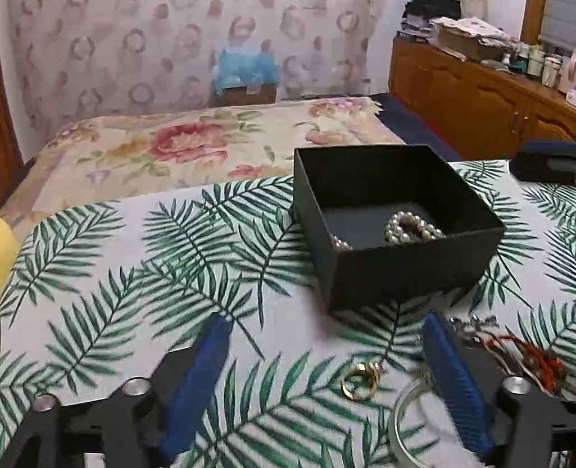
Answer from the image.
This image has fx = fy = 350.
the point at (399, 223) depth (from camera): 11.1in
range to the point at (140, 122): 47.5in
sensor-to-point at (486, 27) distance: 55.1in
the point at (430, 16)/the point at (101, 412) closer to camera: The point at (101, 412)
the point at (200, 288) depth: 9.6in
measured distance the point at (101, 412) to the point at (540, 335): 10.5in
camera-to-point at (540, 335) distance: 7.8in
